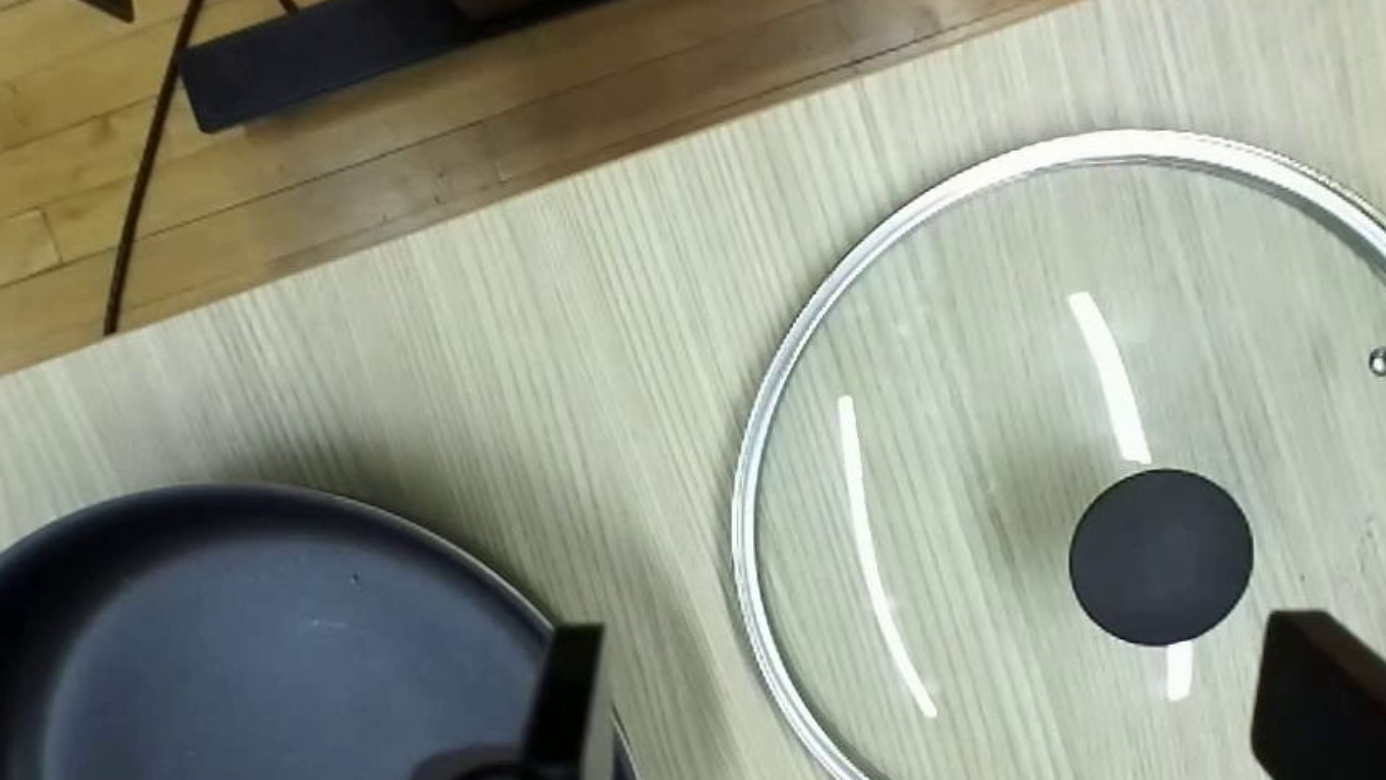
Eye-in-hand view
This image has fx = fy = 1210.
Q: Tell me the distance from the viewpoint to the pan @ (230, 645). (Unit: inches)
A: 18.3
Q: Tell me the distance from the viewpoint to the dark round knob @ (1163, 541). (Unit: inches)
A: 15.0
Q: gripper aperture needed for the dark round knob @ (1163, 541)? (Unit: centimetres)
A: 5.6
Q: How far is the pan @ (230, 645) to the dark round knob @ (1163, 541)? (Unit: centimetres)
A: 34.0
